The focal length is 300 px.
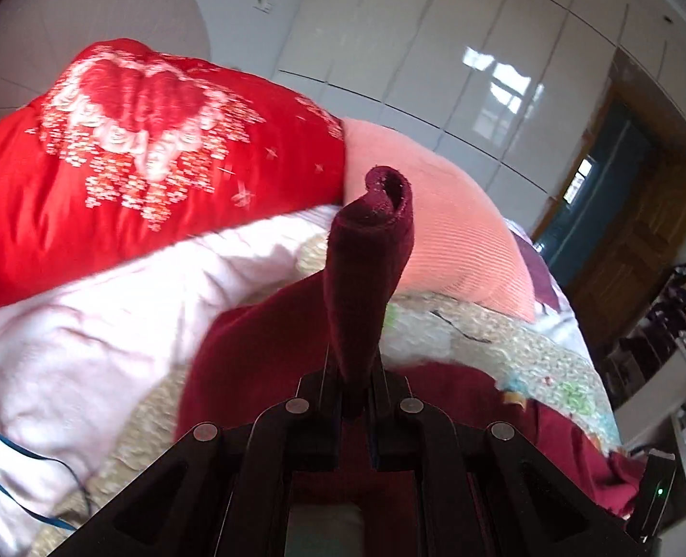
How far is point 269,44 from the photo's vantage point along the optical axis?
1500mm

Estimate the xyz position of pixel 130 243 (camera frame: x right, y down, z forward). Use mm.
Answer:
(-228, -37, 256)

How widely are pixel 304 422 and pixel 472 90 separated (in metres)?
2.011

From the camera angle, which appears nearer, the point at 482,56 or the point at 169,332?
the point at 169,332

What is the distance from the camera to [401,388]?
0.284ft

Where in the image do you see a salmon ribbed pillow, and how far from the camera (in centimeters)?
[455, 234], 40.0 centimeters

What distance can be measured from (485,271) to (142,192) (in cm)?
47.1

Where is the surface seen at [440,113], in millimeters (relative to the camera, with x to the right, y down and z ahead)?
(611, -1049, 1597)

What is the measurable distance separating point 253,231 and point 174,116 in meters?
0.228

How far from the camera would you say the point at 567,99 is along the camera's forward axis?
1.241 m

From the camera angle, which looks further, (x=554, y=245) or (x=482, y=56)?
(x=554, y=245)

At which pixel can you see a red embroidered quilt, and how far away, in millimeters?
(128, 157), 220 millimeters

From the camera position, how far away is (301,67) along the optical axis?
1700 millimetres

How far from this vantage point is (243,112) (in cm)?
36.2

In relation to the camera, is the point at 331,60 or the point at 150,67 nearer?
the point at 150,67

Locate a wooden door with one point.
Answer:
(643, 225)

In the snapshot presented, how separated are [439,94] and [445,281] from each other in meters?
1.678

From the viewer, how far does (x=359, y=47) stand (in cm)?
152.1

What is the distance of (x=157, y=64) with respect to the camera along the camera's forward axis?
30.8 centimetres

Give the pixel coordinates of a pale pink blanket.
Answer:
(89, 330)

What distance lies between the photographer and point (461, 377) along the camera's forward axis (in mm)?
309

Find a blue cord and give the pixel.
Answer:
(15, 447)
